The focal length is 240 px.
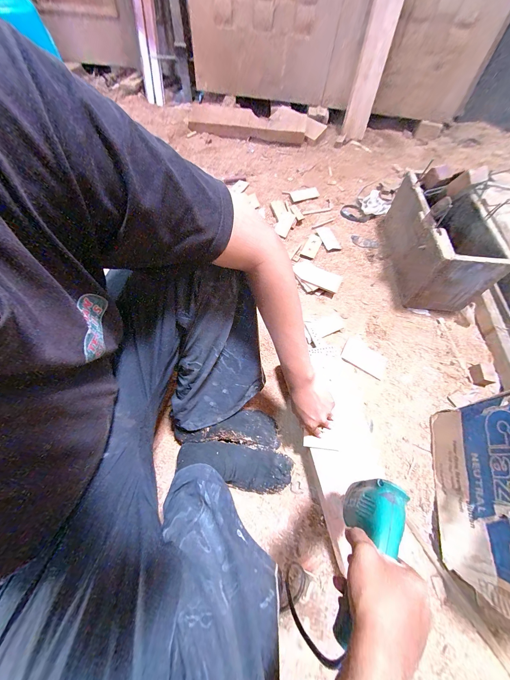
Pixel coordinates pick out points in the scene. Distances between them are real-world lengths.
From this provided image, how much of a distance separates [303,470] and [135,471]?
38.6 cm

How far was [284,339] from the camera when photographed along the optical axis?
41.7 cm

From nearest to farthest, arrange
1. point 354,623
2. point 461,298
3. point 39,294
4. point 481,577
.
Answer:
point 39,294 → point 354,623 → point 481,577 → point 461,298

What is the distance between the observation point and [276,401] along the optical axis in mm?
640

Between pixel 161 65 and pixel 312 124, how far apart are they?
1.016 metres

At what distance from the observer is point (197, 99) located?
1521mm

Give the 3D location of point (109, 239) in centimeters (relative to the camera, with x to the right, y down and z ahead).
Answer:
(-13.8, -9.5, 22.9)

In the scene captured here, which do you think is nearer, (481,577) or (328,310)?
(481,577)

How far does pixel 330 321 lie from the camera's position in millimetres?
769

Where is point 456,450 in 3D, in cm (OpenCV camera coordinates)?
(45.3, 24.8, 54.0)

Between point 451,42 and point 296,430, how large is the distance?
1.631 m

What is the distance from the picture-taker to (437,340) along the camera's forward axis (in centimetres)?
74.8

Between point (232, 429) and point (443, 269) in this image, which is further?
point (443, 269)

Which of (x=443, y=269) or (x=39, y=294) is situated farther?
(x=443, y=269)

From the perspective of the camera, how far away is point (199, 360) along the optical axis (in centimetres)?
45.9

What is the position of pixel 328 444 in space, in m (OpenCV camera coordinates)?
(0.164, 0.235, 0.540)

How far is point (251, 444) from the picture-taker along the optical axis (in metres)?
0.538

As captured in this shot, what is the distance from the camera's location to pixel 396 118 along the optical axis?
56.17 inches

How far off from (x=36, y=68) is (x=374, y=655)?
0.485 m

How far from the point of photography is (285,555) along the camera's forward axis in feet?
1.670

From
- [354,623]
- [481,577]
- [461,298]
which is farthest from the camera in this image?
[461,298]

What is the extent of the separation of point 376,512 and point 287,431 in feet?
0.984

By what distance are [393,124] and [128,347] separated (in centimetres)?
199.4
